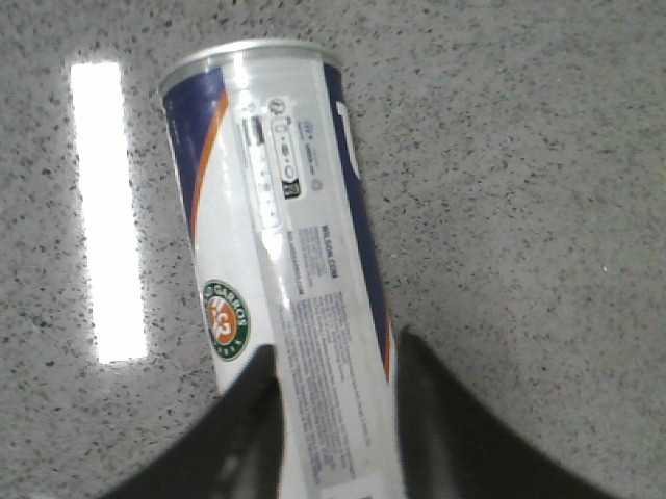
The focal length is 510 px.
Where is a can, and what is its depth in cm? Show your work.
Location: (269, 177)
Opposite edges: (201, 292), (375, 258)
Size in the image = √((375 - 201)² + (292 - 258)²) = 177 px
Real size ≈ 6.6 cm
Distance = focal length × real size / size in the image = 510 × 6.6 / 177 = 19.0 cm
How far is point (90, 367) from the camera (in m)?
0.23
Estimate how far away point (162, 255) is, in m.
0.23
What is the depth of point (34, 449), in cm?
22.0
